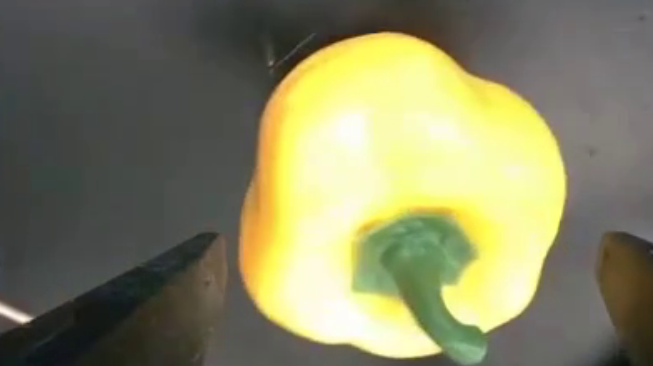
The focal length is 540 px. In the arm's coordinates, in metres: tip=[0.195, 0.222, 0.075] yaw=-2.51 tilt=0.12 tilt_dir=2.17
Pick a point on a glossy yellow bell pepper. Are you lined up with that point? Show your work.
Glossy yellow bell pepper: at (402, 190)
Spot straight below the gripper: (426, 260)
Error right in the image ≈ -0.005 m
Error up in the image ≈ 0.012 m
Image right, in the arm's axes = (cos(yaw), sin(yaw)) = (cos(-2.51), sin(-2.51)) = (-0.807, -0.590)
Image up, in the arm's axes = (-sin(yaw), cos(yaw)) = (0.590, -0.807)
Move = error right · image right + error up · image up = -0.005 · (-0.807, -0.590) + 0.012 · (0.590, -0.807) = (0.011, -0.007) m
New position = tip + move = (0.195, 0.222) + (0.011, -0.007) = (0.206, 0.215) m
Length of the move = √(0.011² + (-0.007)²) = 0.013 m
Lined up (within 0.02 m)? 0.013 < 0.02, so yes
